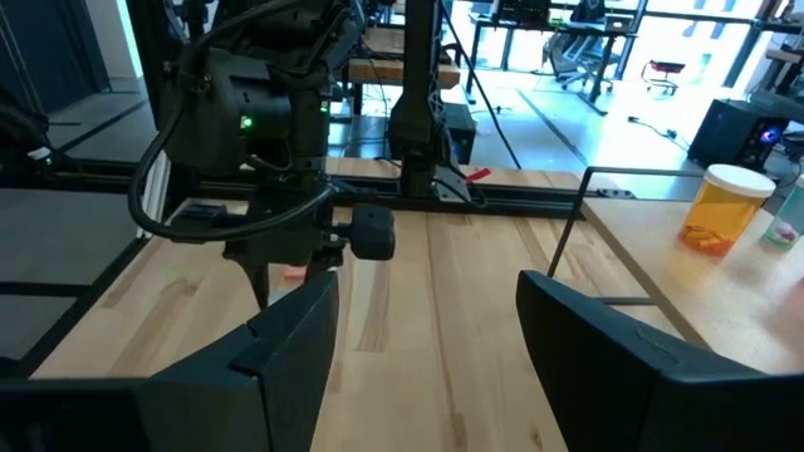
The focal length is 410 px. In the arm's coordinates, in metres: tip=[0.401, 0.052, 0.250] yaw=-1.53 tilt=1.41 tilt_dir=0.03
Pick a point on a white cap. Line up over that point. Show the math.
White cap: pixel (735, 180)
Going straight down, the gripper lands: below the image
Gap right in the image ~ 0.251 m
Gap up in the image ~ 0.201 m
Image right, in the arm's axes = (cos(yaw), sin(yaw)) = (cos(-1.53), sin(-1.53)) = (0.041, -0.999)
Image up, in the arm's axes = (-sin(yaw), cos(yaw)) = (0.999, 0.041)
Move = gap right * image right + gap up * image up = 0.251 * (0.041, -0.999) + 0.201 * (0.999, 0.041) = (0.211, -0.243) m
New position = tip + move = (0.401, 0.052) + (0.211, -0.243) = (0.612, -0.191) m
Distance to move = sqrt(0.211**2 + (-0.243)**2) = 0.322 m
Lined up before the move (within 0.02 m)? 0.322 >= 0.02, so no
